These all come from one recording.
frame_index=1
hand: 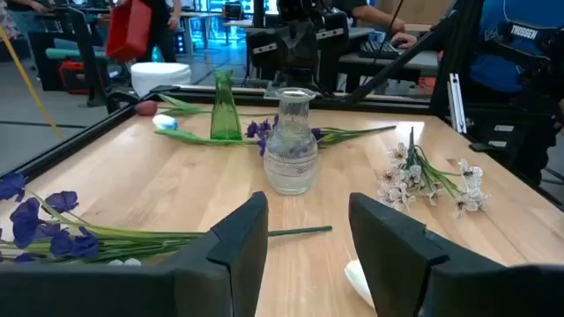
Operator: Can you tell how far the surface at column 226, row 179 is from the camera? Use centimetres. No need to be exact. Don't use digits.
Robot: forty-two centimetres
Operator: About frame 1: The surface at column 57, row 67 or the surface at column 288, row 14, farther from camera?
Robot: the surface at column 57, row 67
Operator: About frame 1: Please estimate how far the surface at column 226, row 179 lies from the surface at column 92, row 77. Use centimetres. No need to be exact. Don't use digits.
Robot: three hundred eighty-three centimetres
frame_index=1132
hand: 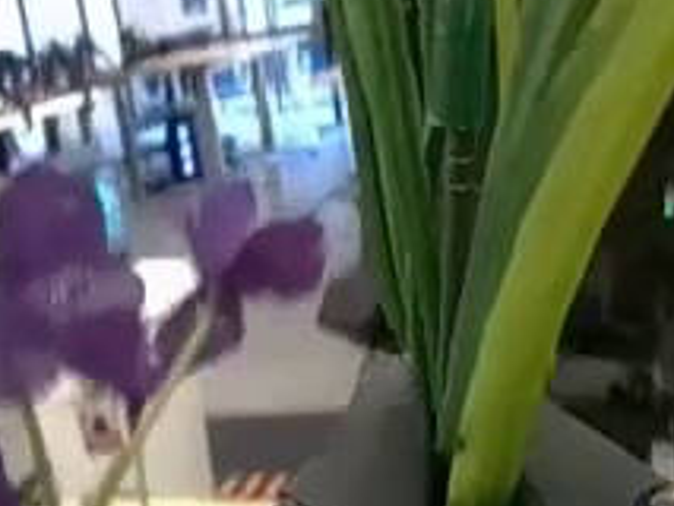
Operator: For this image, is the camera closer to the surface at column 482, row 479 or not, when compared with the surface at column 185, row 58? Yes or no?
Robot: yes
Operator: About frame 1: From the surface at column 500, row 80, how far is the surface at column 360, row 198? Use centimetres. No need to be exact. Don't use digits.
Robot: ninety-one centimetres
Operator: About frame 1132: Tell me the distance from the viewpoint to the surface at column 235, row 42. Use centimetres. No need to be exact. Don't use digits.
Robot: five hundred fifty-seven centimetres
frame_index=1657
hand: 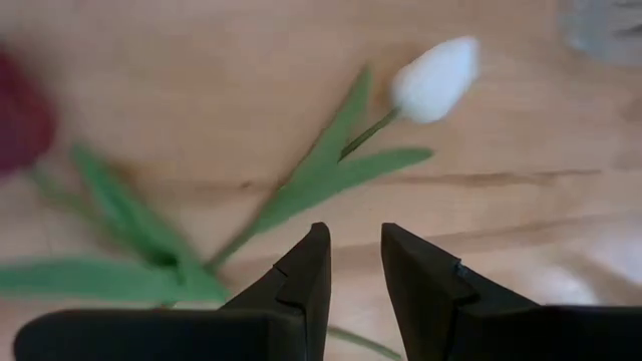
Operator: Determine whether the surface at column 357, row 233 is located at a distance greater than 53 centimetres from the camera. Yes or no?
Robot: no
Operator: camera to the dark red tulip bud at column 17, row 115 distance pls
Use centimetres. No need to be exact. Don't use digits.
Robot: thirteen centimetres
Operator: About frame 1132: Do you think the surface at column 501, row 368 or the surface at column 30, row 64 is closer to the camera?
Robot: the surface at column 501, row 368
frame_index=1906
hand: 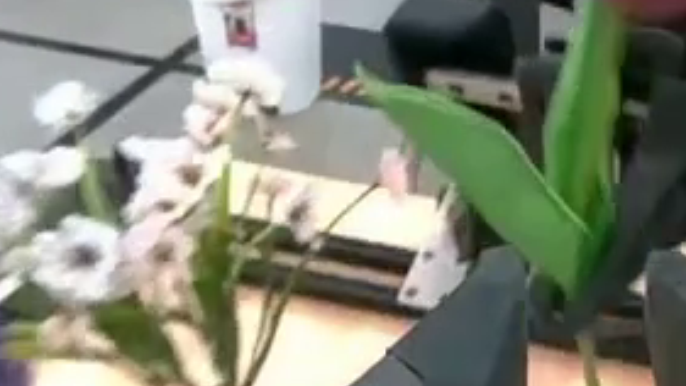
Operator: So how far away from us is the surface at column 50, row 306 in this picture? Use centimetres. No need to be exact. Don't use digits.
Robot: thirty-seven centimetres
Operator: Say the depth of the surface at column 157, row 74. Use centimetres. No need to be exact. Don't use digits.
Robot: three hundred three centimetres
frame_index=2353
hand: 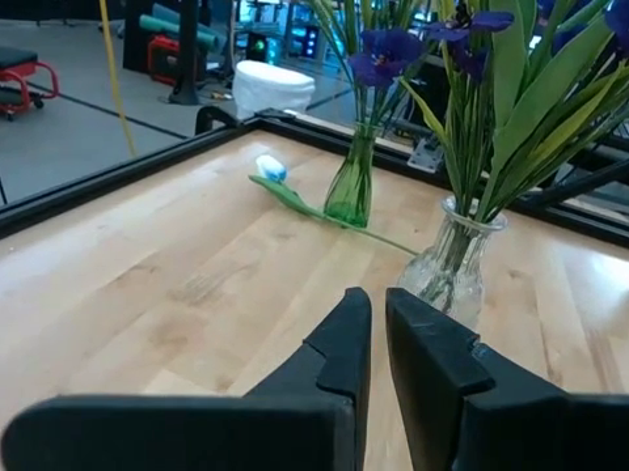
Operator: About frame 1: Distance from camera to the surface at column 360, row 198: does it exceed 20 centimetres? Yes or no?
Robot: no
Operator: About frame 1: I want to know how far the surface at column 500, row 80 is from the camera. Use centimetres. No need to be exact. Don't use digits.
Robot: seventy-seven centimetres
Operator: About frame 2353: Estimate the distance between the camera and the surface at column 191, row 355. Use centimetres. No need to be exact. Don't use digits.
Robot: thirty-two centimetres
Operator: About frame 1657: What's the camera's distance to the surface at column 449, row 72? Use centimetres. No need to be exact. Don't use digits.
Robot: seventeen centimetres
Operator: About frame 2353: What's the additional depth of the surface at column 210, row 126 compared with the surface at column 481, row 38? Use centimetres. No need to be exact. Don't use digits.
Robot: fifty-two centimetres
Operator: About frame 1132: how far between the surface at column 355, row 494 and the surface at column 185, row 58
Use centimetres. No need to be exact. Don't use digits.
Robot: five hundred fifty-eight centimetres
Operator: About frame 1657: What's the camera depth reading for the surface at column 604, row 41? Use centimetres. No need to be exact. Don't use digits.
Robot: twenty-one centimetres
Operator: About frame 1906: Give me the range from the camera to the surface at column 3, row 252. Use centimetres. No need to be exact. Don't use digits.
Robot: thirty-five centimetres
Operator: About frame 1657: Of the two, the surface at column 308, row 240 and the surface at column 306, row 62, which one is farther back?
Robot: the surface at column 306, row 62
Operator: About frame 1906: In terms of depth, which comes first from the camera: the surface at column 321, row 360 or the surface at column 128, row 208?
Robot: the surface at column 128, row 208
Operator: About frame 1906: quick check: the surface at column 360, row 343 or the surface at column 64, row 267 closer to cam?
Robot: the surface at column 64, row 267
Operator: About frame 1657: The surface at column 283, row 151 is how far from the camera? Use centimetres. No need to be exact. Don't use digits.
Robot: seventeen centimetres
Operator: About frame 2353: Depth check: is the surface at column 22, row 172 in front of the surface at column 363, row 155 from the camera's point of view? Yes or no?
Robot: no
